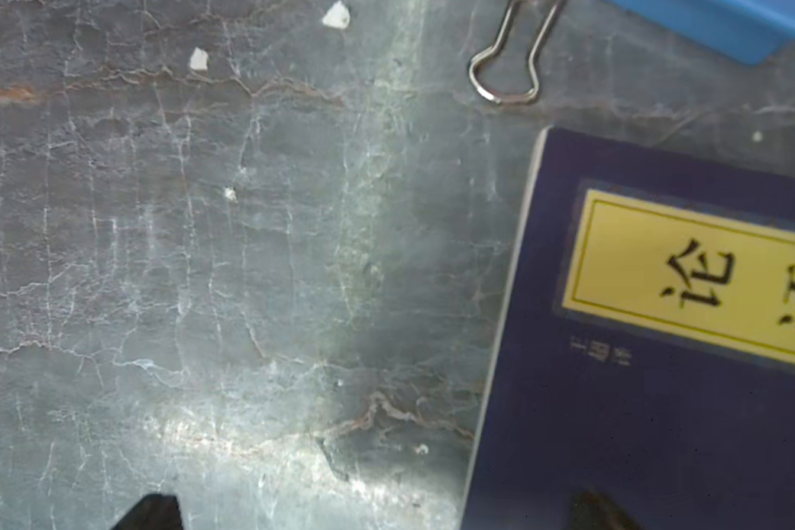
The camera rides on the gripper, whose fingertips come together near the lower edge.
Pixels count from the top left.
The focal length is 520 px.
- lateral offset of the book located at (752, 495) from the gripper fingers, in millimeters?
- 97 mm to the right, more or less.
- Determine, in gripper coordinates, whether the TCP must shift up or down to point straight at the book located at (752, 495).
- It's down.
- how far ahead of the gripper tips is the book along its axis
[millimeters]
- 27 mm.
